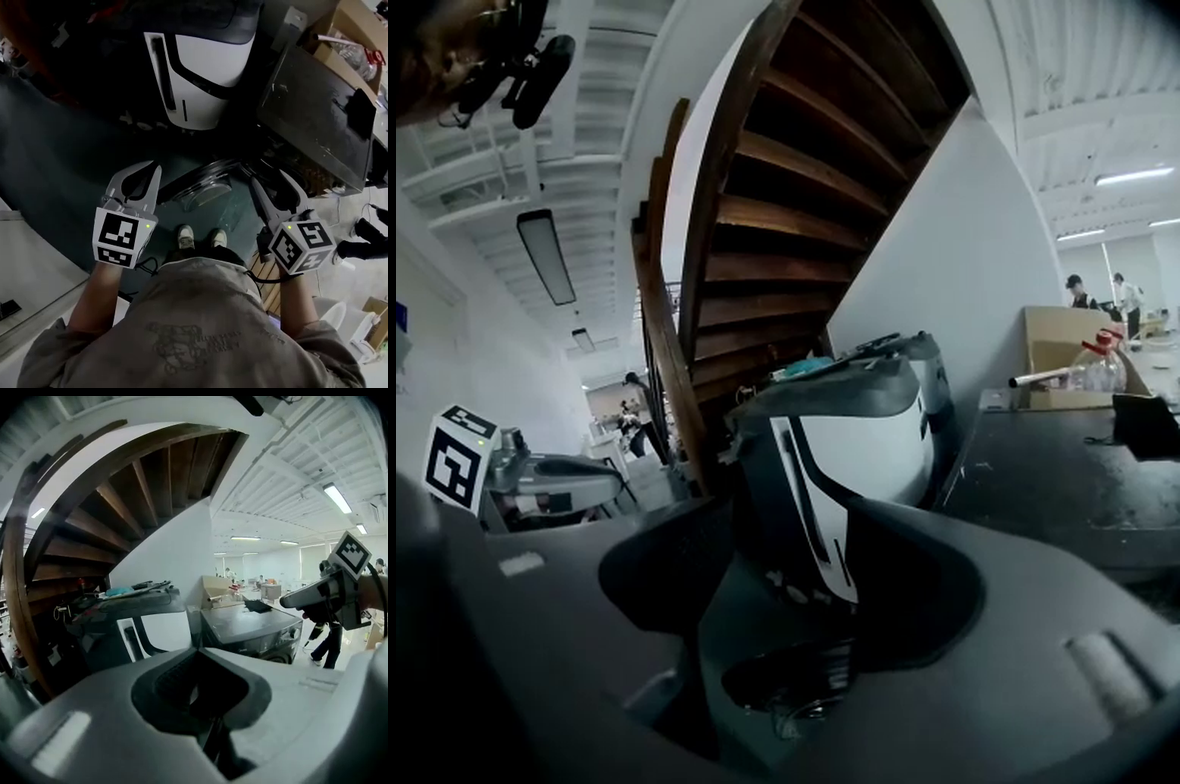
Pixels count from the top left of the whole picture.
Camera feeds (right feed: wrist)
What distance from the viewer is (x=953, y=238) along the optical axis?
3.546 feet

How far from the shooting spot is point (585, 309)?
2381 mm

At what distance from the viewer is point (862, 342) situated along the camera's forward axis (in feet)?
5.950

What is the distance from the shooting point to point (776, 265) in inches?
47.80

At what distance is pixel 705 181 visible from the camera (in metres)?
0.668

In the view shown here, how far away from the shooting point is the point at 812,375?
75.6 centimetres

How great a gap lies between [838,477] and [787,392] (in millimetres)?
292

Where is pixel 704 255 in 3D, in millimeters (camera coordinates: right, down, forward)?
(-351, -572, 855)

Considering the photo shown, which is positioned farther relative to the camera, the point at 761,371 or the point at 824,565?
the point at 761,371

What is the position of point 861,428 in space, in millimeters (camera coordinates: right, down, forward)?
(180, 90, 555)

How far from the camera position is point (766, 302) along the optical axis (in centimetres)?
142.4

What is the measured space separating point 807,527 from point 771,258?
1313 millimetres

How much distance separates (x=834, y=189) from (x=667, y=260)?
3.502ft

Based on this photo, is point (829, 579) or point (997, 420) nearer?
point (997, 420)

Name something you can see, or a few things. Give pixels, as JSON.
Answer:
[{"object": "door", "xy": [399, 268]}]

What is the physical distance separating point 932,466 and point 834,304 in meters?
1.480

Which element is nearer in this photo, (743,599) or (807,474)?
(807,474)

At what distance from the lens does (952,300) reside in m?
1.236
